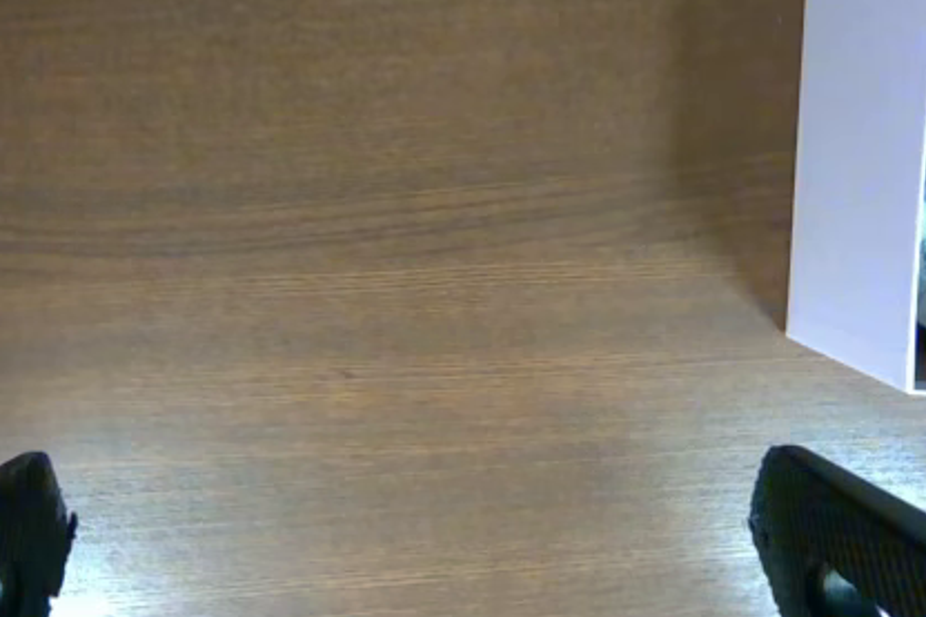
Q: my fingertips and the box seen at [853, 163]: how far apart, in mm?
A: ~285 millimetres
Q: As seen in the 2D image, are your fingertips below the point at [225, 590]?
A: no
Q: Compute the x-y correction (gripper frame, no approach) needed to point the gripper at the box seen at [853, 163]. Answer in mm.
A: right 183 millimetres and down 35 millimetres
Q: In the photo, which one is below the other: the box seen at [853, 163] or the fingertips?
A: the fingertips
